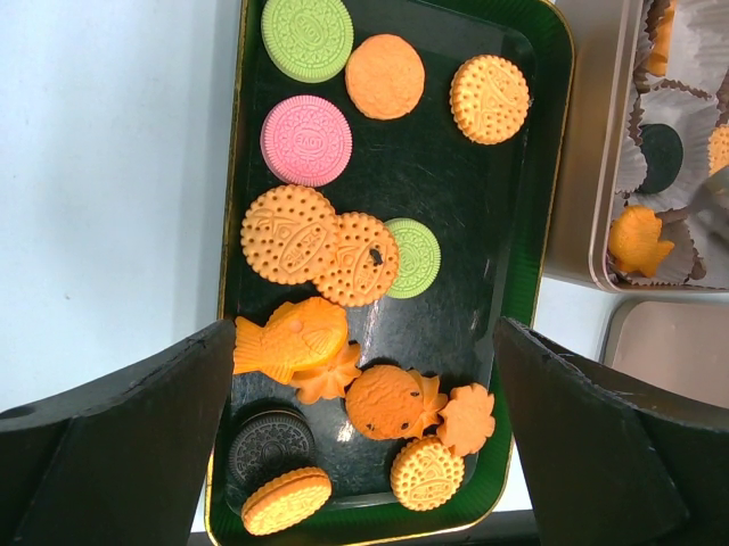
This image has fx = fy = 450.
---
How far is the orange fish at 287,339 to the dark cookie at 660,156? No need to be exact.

About 0.27 metres.

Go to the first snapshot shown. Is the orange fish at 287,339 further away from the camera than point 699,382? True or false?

False.

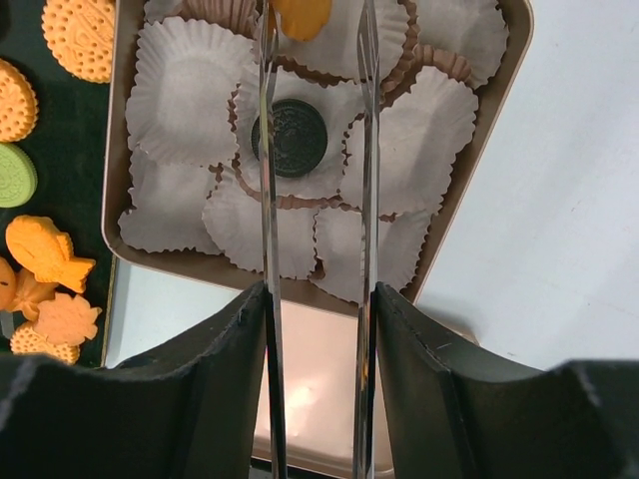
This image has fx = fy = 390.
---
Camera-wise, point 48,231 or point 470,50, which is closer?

Point 470,50.

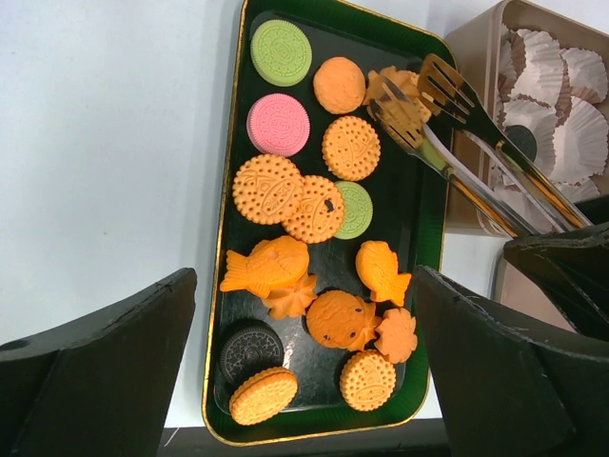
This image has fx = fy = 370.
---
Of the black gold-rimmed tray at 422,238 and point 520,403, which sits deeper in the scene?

The black gold-rimmed tray at 422,238.

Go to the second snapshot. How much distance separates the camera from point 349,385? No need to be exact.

About 0.33 metres.

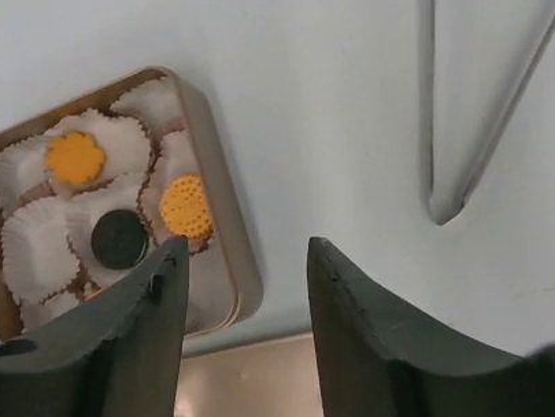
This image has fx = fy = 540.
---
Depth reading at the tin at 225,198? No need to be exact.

About 0.37 metres.

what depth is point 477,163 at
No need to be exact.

About 0.36 metres.

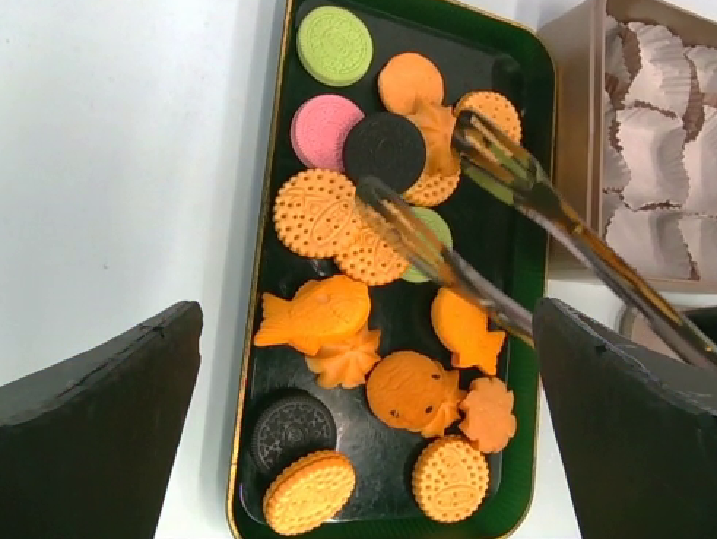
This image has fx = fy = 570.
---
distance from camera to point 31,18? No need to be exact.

About 0.27 metres.

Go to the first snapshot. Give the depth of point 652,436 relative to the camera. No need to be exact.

About 0.07 metres.

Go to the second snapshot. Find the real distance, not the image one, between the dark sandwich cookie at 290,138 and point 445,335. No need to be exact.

About 0.17 metres.

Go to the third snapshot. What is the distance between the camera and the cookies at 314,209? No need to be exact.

About 0.26 metres.

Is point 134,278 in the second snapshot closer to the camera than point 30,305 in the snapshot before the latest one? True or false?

True.

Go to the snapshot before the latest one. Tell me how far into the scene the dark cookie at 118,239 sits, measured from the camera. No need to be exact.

About 0.40 metres.

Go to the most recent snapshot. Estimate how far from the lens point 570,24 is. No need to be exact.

About 0.36 metres.

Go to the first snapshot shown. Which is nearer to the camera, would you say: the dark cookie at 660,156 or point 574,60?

Point 574,60.

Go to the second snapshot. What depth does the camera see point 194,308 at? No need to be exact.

About 0.30 metres.

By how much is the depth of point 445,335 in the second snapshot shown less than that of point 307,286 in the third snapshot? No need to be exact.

0.18 metres.

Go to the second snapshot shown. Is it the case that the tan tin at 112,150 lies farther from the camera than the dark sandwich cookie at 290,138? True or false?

False.

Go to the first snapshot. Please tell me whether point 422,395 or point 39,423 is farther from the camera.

Point 422,395.

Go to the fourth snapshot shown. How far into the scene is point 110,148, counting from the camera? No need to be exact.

About 0.42 metres.

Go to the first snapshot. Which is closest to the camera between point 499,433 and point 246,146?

Point 246,146.

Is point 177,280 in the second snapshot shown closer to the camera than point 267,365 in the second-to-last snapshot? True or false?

True.

